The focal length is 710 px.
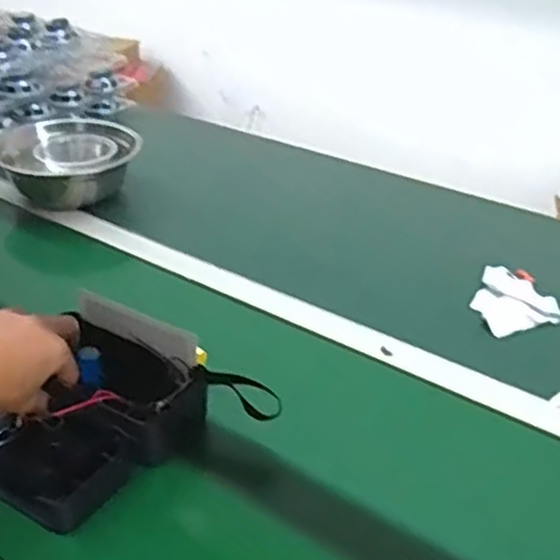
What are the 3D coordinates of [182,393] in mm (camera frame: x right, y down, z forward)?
(-85, 98, 605)

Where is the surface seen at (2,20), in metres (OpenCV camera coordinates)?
(-0.524, -0.485, 1.350)

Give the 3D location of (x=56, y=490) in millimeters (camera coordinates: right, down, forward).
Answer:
(-173, 162, 518)

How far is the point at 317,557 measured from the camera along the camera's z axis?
65.7 cm

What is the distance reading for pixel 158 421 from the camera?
0.583 meters

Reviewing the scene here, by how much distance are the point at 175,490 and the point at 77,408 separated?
0.451 feet

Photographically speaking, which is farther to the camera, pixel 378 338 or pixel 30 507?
pixel 378 338

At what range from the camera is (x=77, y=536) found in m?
0.616

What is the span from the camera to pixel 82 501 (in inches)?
21.06

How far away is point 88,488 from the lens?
533mm

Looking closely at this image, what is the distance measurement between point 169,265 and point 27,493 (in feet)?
1.492

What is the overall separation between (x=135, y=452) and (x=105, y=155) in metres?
0.556

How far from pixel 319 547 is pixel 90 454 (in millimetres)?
253

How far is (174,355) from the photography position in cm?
64.3

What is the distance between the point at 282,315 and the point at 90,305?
23.9 cm

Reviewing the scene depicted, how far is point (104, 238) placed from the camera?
0.954m

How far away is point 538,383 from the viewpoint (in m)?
0.733

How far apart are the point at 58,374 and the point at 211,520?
20.6 centimetres

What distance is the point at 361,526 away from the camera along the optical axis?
0.659 m
